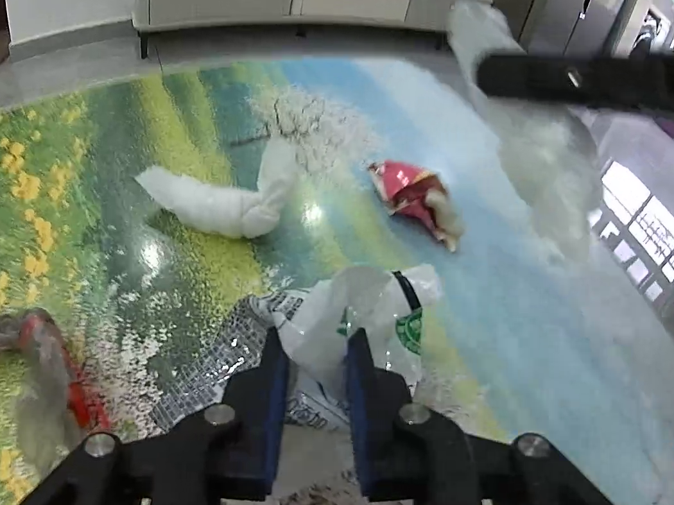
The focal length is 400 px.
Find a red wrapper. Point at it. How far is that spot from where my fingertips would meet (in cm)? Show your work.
Where the fingertips would meet: at (316, 338), depth ≈ 13.1 cm
Red wrapper: at (413, 195), depth ≈ 22.7 cm
Ahead = object depth - fingertip depth = 22.7 - 13.1 = 9.6 cm
Right of the fingertips ≈ 5.7 cm
Down from the fingertips ≈ -5.9 cm
Straight-line distance = √(ahead² + right² + down²) = √(9.6² + 5.7² + (-5.9)²) = 12.6 cm
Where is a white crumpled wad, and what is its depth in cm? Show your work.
Pixel: (220, 205)
Edge pixels: (167, 211), (299, 177)
Apparent span = √((299 - 167)² + (211 - 177)²) = 136 px
Actual span ≈ 7.3 cm
Distance = focal length · actual span / apparent span = 400 · 7.3 / 136 = 21.5 cm
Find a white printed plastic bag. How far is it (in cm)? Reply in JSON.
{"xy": [374, 291], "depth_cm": 12.8}
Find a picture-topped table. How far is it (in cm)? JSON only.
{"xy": [547, 381], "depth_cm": 17.8}
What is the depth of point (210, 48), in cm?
143.9
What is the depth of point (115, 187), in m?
0.22
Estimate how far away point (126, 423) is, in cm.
13.6
